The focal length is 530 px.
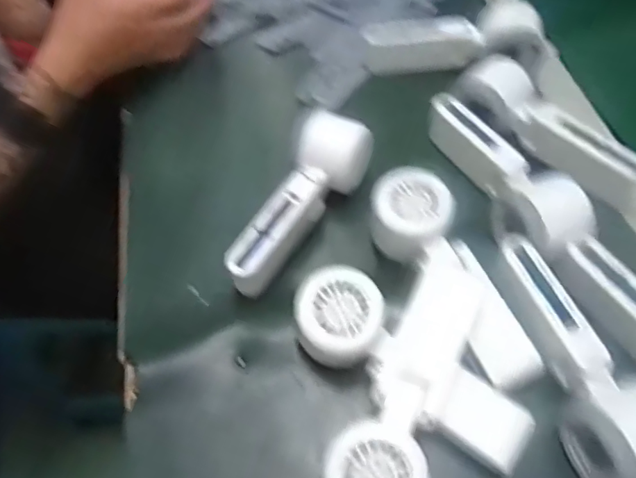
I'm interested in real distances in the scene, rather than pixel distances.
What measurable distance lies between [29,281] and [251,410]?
0.762 m

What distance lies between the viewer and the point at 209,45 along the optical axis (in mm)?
578

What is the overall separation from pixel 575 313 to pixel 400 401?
0.424 ft

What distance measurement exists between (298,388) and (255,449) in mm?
50

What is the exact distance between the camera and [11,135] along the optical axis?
0.480 meters

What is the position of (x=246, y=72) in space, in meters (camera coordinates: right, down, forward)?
(-0.074, -0.171, 0.546)

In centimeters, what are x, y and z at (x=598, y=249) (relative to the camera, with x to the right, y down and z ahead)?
(19.3, 0.7, 36.5)

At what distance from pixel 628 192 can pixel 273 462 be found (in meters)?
0.353

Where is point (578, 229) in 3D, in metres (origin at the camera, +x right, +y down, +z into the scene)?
(0.183, -0.007, 0.372)

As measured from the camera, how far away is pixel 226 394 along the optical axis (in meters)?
0.373

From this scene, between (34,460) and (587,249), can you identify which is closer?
(587,249)

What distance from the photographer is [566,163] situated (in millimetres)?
470

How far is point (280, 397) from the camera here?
373mm

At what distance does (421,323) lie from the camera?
329 millimetres

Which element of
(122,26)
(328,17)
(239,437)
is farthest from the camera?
(328,17)

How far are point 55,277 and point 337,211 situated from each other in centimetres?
75.1

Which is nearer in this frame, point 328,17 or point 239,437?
point 239,437

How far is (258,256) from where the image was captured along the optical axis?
0.386 m

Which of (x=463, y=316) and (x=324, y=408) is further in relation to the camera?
(x=324, y=408)

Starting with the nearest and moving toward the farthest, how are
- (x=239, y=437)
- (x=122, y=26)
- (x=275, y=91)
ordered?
(x=239, y=437), (x=122, y=26), (x=275, y=91)

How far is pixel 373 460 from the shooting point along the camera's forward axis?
288mm

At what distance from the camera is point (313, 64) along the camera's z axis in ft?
1.812

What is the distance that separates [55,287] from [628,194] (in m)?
0.946
